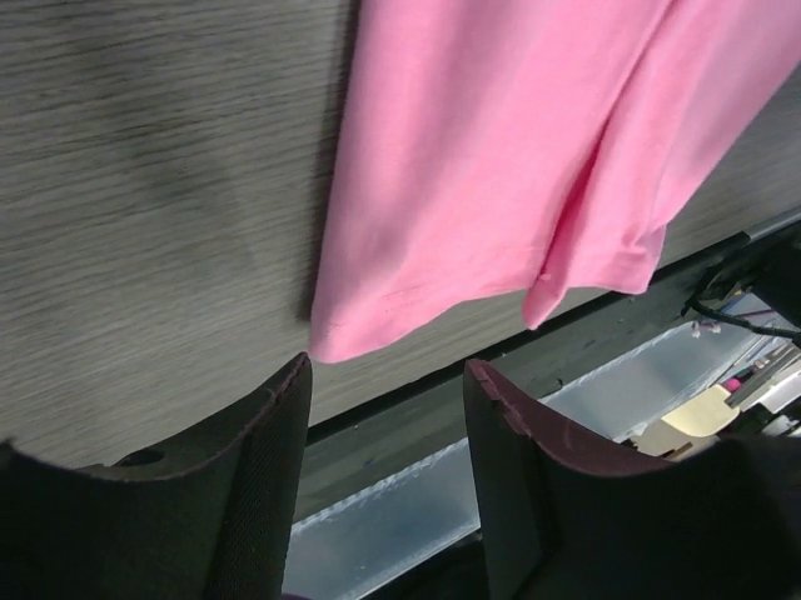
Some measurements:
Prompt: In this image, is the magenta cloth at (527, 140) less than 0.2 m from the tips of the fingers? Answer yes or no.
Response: yes

